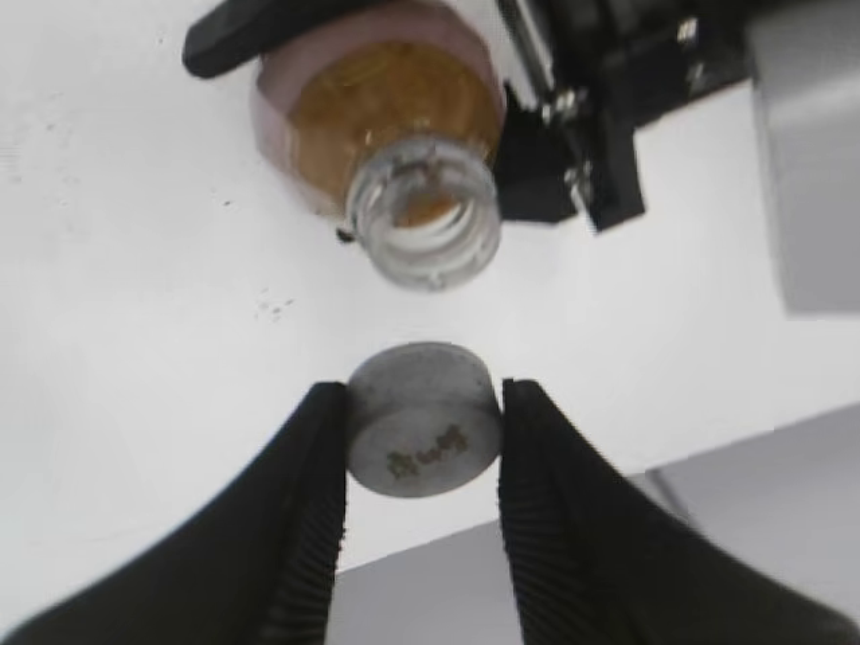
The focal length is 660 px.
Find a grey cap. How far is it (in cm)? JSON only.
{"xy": [421, 418], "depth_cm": 11.2}
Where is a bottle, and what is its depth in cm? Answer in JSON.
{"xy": [383, 113], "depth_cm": 13.8}
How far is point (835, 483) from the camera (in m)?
0.57
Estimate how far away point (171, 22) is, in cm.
28.5
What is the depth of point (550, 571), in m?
0.08
